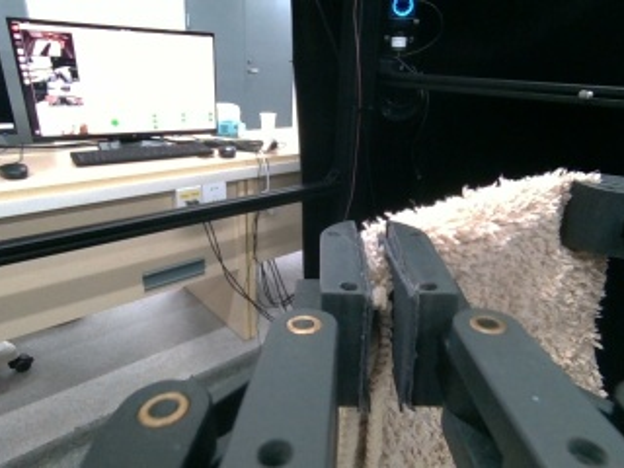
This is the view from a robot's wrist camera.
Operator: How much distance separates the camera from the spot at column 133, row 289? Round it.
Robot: 134 cm
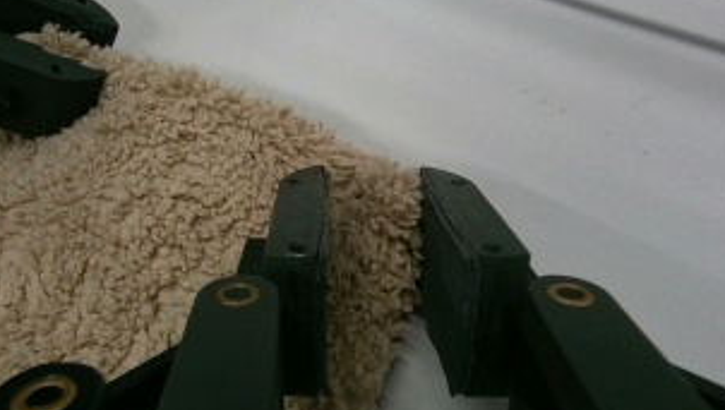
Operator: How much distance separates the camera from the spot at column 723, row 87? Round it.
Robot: 12 cm
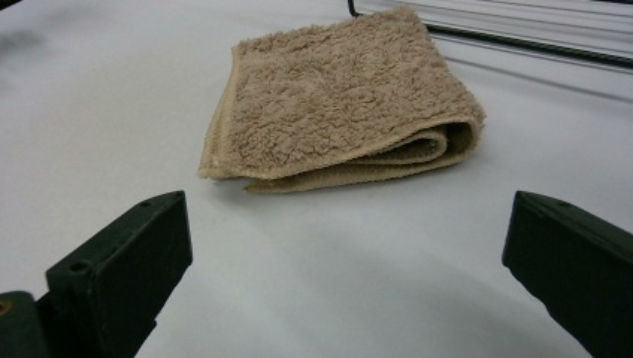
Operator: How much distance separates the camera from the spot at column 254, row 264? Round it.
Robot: 15 cm
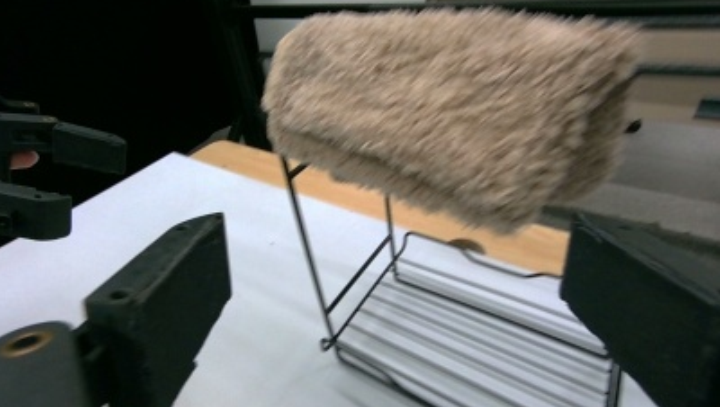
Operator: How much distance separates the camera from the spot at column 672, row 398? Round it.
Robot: 7 cm
